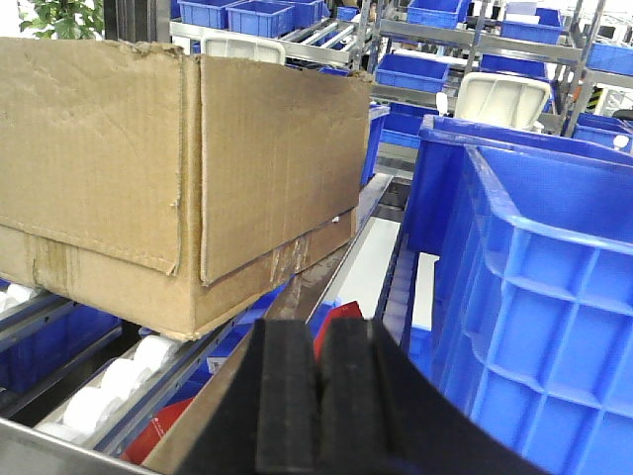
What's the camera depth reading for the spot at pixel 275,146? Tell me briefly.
40 cm, roughly.

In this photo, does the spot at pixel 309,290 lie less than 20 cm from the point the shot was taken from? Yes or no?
No

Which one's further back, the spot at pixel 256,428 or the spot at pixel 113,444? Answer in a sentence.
The spot at pixel 113,444 is further.

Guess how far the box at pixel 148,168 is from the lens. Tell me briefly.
Roughly 33 cm from the viewpoint.

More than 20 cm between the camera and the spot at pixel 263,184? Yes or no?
Yes

